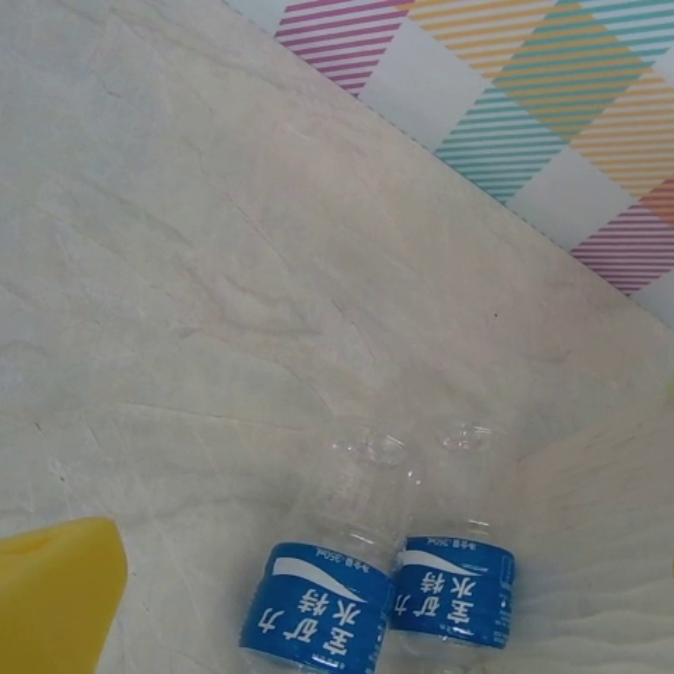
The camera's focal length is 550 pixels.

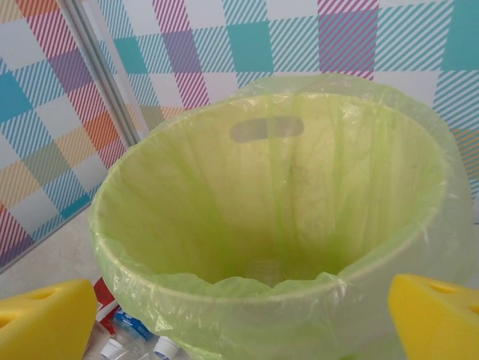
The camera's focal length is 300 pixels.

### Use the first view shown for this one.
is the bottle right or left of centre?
Right.

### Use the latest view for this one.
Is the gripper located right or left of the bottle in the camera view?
Right.

